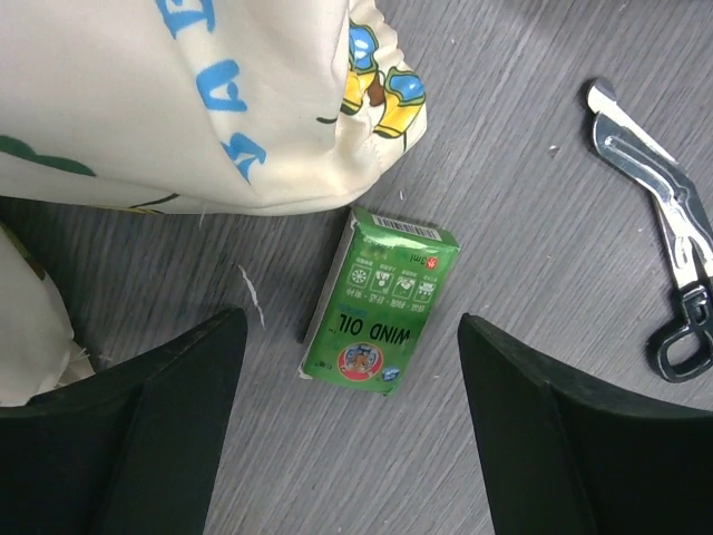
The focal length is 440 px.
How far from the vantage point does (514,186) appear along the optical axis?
0.150m

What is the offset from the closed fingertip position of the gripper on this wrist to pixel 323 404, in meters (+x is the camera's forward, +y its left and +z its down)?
(0.025, 0.011, 0.037)

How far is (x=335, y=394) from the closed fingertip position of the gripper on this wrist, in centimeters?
4.0

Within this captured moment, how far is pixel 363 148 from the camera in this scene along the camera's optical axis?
0.370 ft

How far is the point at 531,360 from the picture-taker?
0.326 ft

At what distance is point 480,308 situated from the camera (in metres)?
0.168

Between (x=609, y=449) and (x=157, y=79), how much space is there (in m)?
0.095

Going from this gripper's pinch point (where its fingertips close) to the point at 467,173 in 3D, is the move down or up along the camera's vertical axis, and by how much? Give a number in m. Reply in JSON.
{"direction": "up", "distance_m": 0.049}

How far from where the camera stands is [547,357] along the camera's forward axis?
0.102 m

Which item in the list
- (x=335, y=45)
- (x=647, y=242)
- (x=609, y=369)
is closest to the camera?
(x=335, y=45)

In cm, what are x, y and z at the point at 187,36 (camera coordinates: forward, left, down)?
(8.1, 3.2, -4.4)

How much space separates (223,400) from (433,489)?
0.127 meters

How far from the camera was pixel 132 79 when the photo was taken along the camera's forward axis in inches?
2.93

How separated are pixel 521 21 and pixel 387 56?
4.9 cm

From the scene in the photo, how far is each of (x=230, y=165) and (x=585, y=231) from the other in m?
0.132

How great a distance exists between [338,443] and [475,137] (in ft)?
0.431

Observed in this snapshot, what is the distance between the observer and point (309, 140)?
99 mm

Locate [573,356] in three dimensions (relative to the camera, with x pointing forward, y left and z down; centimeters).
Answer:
(18.5, -9.2, 3.7)

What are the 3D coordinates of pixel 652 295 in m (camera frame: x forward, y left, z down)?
(0.180, -0.123, 0.011)

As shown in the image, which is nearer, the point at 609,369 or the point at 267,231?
the point at 267,231

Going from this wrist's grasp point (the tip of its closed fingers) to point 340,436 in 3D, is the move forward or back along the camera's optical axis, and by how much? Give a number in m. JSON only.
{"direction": "forward", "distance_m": 0.033}

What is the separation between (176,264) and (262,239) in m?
0.029

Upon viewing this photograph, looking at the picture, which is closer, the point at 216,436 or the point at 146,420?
the point at 146,420

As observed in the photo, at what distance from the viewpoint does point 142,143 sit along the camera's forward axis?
79 mm

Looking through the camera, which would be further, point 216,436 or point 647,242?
point 647,242

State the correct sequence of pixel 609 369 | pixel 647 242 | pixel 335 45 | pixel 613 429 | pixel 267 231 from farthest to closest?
pixel 609 369 → pixel 647 242 → pixel 267 231 → pixel 335 45 → pixel 613 429

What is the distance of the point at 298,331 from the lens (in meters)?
0.159
